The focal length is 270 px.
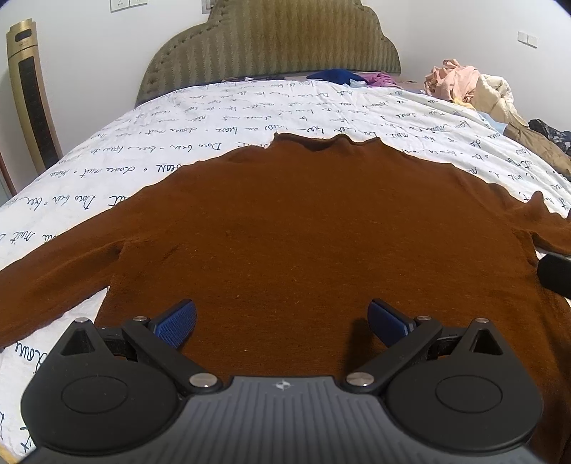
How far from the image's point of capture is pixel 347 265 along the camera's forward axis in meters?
0.196

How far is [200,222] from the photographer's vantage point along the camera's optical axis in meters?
0.232

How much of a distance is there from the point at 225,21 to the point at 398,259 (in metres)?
1.357

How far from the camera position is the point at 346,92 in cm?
62.6

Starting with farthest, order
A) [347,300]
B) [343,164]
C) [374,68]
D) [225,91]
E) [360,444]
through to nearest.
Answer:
[374,68]
[225,91]
[343,164]
[347,300]
[360,444]

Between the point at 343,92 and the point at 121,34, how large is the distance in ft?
3.311

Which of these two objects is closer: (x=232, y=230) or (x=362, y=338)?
(x=362, y=338)

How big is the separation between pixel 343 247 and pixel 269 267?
0.062 metres

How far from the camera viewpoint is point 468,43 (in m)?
1.319

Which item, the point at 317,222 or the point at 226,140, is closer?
the point at 317,222

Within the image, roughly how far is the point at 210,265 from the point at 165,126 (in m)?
0.365

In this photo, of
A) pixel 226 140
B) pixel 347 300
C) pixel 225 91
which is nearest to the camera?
pixel 347 300

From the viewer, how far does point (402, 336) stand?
0.318 feet

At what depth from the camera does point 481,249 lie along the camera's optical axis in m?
0.204

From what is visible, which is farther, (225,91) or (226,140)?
(225,91)

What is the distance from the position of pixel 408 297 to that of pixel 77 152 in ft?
2.062

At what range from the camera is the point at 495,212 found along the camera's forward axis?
251mm

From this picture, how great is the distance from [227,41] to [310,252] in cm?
130.9

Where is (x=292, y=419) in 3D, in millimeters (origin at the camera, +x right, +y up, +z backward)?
(2, -38, -46)

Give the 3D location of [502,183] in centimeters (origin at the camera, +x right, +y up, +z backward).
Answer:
(34.2, 8.3, -30.2)

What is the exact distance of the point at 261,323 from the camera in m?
0.158

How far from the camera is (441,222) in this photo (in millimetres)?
235

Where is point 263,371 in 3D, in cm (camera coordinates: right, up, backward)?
(-1.0, -7.4, -13.4)
